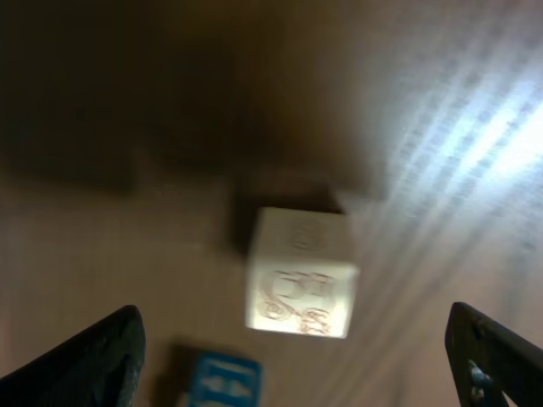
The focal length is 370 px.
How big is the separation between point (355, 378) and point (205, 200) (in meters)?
0.11

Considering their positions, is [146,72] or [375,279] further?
[375,279]

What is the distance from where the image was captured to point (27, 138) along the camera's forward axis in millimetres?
133

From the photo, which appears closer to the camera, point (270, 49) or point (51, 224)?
point (270, 49)

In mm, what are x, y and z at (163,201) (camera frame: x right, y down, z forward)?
(-40, -1, 138)

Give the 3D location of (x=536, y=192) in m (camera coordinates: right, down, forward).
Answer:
(0.089, -0.004, 0.118)

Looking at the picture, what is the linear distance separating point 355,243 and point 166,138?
0.253 ft

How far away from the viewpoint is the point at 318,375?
0.17 metres

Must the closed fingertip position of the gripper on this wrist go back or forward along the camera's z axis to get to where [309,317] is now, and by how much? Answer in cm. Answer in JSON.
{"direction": "forward", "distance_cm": 1.8}

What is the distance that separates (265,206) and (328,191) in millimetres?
23

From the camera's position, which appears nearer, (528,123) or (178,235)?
(528,123)

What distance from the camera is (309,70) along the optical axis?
110 mm

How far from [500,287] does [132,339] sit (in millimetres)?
130

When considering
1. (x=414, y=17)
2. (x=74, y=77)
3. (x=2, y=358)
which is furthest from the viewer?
(x=2, y=358)

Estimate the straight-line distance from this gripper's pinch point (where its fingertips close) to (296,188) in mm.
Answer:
52

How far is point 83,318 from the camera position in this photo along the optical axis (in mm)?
172

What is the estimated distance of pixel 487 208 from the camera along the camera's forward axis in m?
0.12

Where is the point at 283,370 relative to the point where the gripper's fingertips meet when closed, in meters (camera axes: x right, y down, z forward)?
(0.001, 0.044, 0.078)

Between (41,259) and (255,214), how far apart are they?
0.10 metres

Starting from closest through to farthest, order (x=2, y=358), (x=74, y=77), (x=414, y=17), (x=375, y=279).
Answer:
(x=414, y=17)
(x=74, y=77)
(x=375, y=279)
(x=2, y=358)

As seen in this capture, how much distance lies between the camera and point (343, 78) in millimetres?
110

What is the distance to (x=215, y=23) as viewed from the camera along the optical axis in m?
0.11

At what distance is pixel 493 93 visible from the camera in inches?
4.16

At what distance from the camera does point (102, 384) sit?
8.1cm

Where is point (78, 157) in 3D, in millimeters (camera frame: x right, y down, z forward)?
(-69, -16, 134)

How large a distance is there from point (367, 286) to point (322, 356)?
0.04 meters

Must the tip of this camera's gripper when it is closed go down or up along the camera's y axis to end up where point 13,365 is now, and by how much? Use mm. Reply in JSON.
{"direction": "down", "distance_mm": 50}
